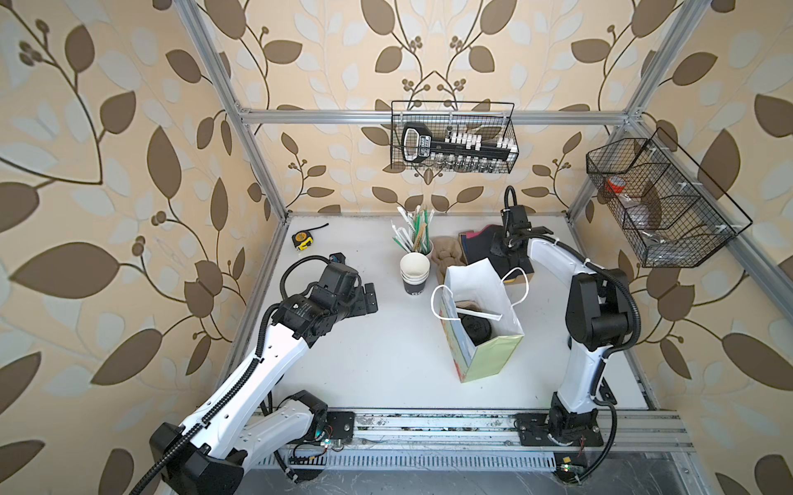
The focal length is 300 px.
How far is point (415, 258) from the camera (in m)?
0.92
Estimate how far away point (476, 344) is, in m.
0.63
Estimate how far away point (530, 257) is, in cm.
71.0
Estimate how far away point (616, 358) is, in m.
0.86
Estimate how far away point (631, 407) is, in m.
0.78
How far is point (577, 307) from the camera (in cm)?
54.1
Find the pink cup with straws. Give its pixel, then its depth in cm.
(417, 239), 93.1 cm
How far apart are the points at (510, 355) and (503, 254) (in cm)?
30.0
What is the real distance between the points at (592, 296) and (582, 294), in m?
0.02
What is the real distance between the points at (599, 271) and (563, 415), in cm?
34.4
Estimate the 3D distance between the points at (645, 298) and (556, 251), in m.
0.47
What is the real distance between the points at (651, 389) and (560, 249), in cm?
58.6
